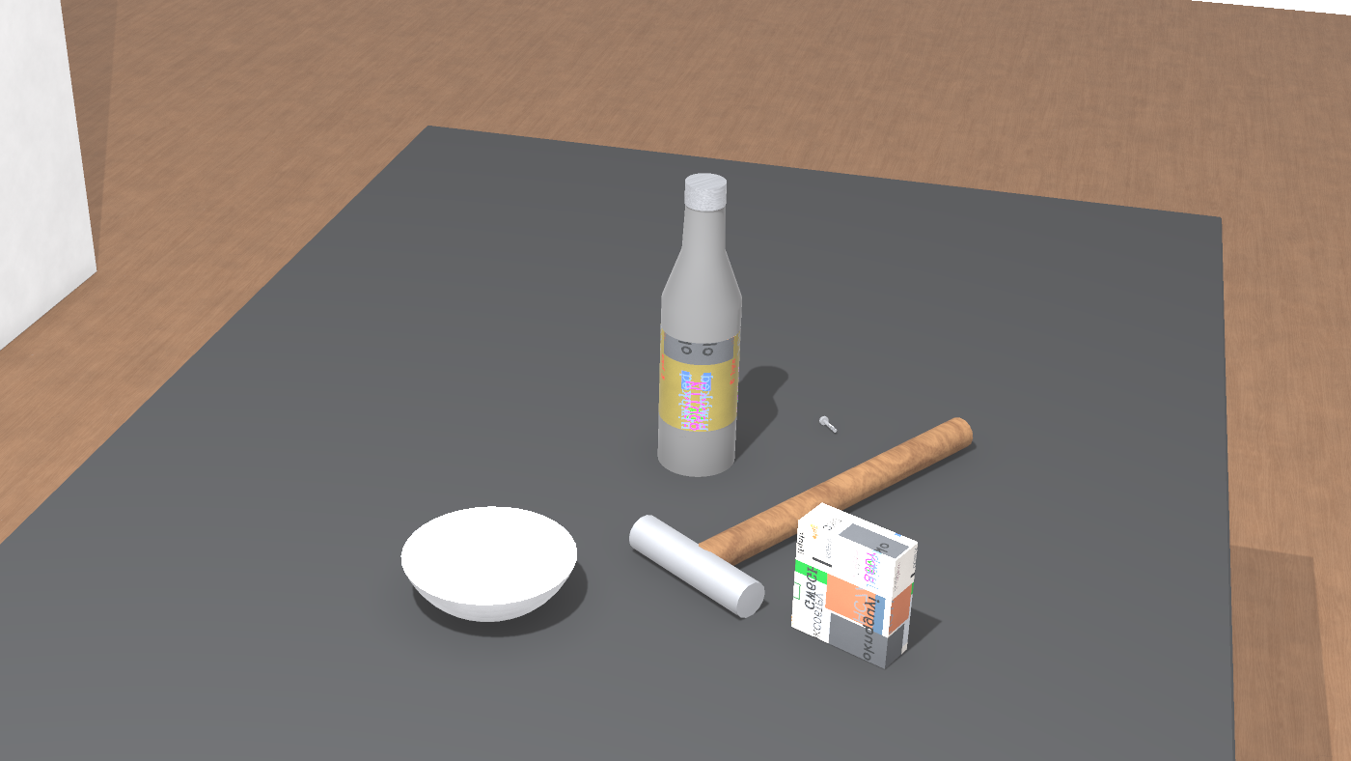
Q1. How far away from the viewer does the bottle near column 700, row 341 sit? Give it in m. Roughly is fine. Format: JSON
A1. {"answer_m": 1.4}

Q2. How far are the bottle near column 700, row 341 and the bowl near column 489, row 562 from each other? Give it in m. Roughly is fine. Format: JSON
A2. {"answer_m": 0.2}

Q3. Tell me how far into the scene the hammer near column 782, row 519 sits, measured from the camera. Give it in m. Roughly is fine. Format: JSON
A3. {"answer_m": 1.3}

Q4. Point column 191, row 57 further away than point column 836, row 472? Format: JSON
A4. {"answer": true}

